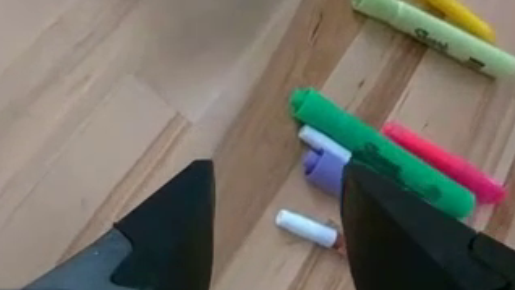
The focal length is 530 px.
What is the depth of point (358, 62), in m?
0.323
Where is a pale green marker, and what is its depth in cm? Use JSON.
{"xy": [374, 4], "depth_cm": 32.5}
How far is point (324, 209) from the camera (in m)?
0.286
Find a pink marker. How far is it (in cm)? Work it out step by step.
Location: (460, 172)
Edges: (388, 122), (501, 200)
Apparent span = √((501 − 388)² + (200 − 122)²) = 137 px
True span ≈ 8.6 cm
Distance from the camera = focal length × true span ÷ apparent span = 530 × 8.6 ÷ 137 = 33.3 cm
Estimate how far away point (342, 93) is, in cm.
31.3
